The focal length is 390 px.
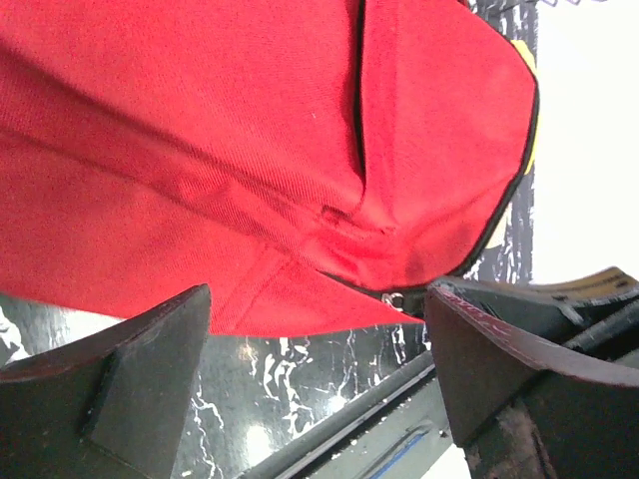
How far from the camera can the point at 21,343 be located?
192 mm

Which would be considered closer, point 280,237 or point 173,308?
point 173,308

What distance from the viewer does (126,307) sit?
0.630ft

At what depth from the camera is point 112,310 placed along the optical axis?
18.9 cm

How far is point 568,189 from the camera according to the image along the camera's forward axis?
71.5cm

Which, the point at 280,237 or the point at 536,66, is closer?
the point at 280,237

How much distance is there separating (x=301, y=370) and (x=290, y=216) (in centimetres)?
17.2

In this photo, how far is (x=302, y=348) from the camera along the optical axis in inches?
12.96

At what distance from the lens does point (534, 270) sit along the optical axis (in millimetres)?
744

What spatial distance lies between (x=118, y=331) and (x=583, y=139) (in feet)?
2.657

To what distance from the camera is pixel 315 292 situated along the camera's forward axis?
9.50 inches

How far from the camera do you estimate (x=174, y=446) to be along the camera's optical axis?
11.4 centimetres

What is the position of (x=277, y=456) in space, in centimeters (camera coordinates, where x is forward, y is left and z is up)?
(32.0, 3.6, -17.7)

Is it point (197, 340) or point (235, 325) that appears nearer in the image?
point (197, 340)

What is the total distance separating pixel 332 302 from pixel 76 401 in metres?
0.190

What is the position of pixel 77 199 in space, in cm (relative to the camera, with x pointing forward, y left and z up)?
(17.5, 11.0, 2.0)

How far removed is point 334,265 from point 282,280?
0.114 ft

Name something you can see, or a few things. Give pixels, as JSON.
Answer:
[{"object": "bag", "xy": [250, 150]}, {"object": "small metal zip ring", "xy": [390, 297]}]
